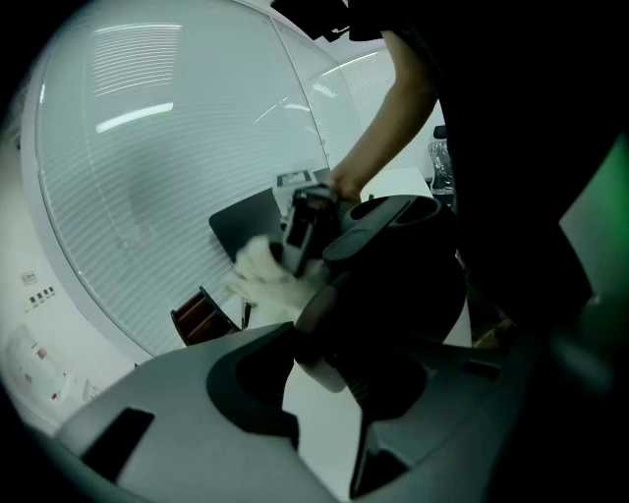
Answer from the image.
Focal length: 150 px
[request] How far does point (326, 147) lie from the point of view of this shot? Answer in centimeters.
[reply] It's 86.5 cm away.
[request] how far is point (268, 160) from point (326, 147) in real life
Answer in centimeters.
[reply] Close to 52.3 cm.
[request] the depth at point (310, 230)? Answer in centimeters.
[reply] Somewhere near 16.8 cm.
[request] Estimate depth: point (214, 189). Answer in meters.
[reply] 0.400 m.
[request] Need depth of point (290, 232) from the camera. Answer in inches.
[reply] That's 6.6 in.
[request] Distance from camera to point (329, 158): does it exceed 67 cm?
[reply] yes
